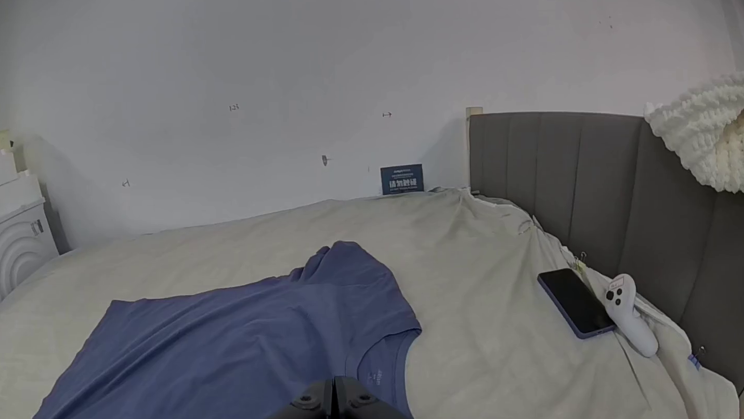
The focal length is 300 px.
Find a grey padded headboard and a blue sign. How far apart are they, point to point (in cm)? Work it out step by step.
Grey padded headboard: pixel (534, 159), depth ≈ 60.6 cm
Blue sign: pixel (396, 178), depth ≈ 118.3 cm
Difference across the image ≈ 26.0 cm
Depth difference = 118.3 - 60.6 = 57.7 cm
Distance = √(difference across the image² + depth difference²) = √(26.0² + 57.7²) = 63.3 cm
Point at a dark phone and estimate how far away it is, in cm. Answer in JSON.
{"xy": [565, 289], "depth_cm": 40.3}
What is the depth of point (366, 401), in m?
0.085
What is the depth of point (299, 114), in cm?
108.4
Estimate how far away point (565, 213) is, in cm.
51.3
